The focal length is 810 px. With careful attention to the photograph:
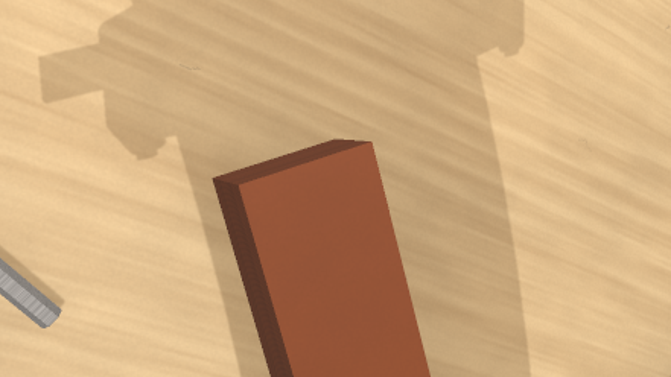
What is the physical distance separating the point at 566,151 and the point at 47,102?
0.509 ft

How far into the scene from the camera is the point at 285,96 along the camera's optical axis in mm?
216

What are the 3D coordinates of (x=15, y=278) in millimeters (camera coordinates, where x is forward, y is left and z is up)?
(189, 73, -21)

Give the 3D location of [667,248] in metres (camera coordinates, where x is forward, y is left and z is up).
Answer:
(0.278, -0.117, -0.021)

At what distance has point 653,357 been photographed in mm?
280

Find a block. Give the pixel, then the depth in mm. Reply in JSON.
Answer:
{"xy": [332, 303], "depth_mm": 201}

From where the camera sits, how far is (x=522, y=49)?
0.806ft

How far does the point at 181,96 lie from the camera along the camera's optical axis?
20.5cm

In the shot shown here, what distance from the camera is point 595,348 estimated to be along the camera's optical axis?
0.880 feet

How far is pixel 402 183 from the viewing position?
23.2cm

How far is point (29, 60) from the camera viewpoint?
7.48 inches

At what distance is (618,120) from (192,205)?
145 millimetres

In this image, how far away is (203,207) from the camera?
0.209m
